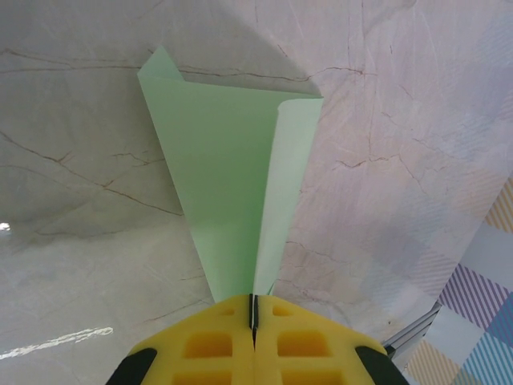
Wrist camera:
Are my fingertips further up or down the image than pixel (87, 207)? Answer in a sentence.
In the image, the fingertips appear further down.
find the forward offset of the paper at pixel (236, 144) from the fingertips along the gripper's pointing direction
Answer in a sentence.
It's 39 millimeters.
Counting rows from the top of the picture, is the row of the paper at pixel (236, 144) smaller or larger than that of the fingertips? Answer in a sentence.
The row number is smaller for the paper at pixel (236, 144).
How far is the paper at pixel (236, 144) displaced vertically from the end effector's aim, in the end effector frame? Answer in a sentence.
Offset is 39 millimeters up.
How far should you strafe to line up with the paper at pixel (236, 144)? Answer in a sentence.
That's 6 millimeters to the left.
